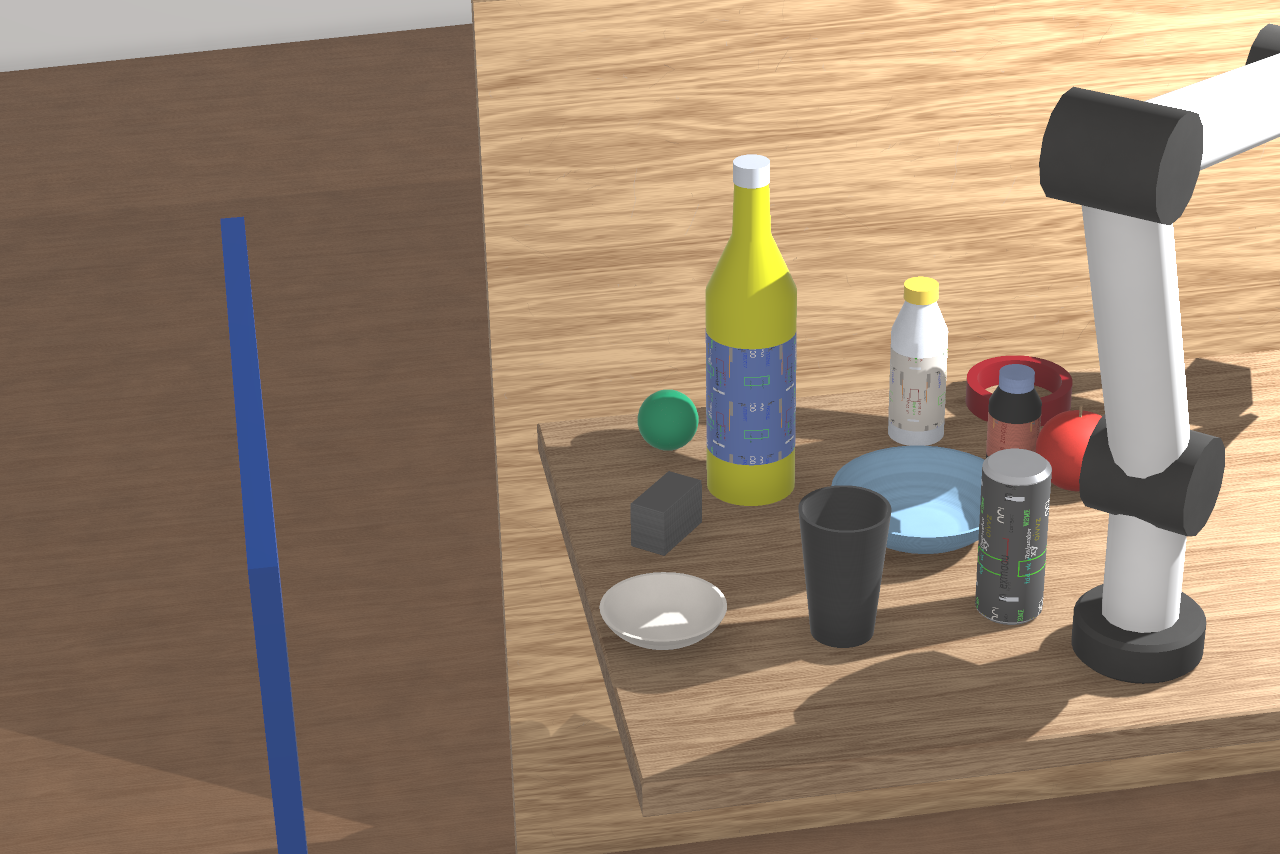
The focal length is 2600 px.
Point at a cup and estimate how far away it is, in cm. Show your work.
Pixel: (843, 561)
Endpoints: (842, 485), (858, 645)
Apparent size = √((858 - 842)² + (645 - 485)²) = 161 px
Physical size ≈ 12.5 cm
Distance from the camera = focal length · physical size / apparent size = 2600 · 12.5 / 161 = 201.9 cm
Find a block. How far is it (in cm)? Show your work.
Pixel: (666, 513)
Endpoints: (631, 544), (701, 481)
Apparent size = √((701 - 631)² + (544 - 481)²) = 94 px
Physical size ≈ 7.9 cm
Distance from the camera = focal length · physical size / apparent size = 2600 · 7.9 / 94 = 218.5 cm
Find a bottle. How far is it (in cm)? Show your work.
Pixel: (1014, 411)
Endpoints: (988, 410), (1040, 413)
Apparent size = √((1040 - 988)² + (413 - 410)²) = 52 px
Physical size ≈ 4.4 cm
Distance from the camera = focal length · physical size / apparent size = 2600 · 4.4 / 52 = 220.0 cm
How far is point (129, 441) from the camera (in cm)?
382.1
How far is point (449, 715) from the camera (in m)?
3.197
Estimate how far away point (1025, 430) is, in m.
2.219
